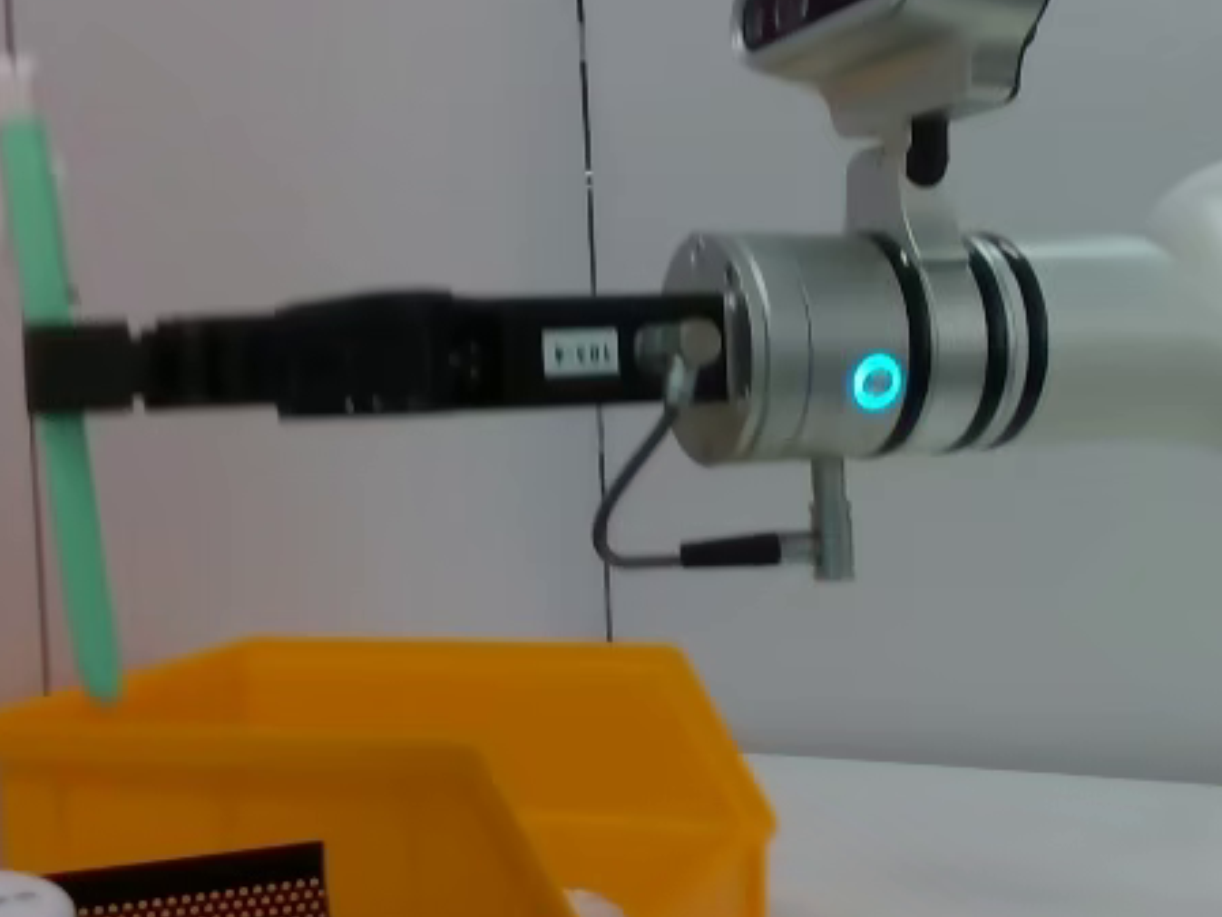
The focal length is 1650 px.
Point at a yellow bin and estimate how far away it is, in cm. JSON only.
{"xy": [474, 785], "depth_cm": 45.1}
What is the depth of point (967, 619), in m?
0.89
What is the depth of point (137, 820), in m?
0.50
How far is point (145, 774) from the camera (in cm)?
49.5
